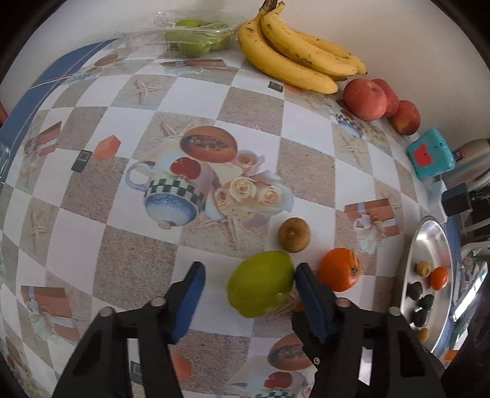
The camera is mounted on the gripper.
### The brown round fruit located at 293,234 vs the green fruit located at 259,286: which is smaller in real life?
brown round fruit

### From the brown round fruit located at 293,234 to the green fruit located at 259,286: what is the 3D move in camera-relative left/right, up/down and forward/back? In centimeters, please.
left by 2.6, down by 2.8 and back by 2.7

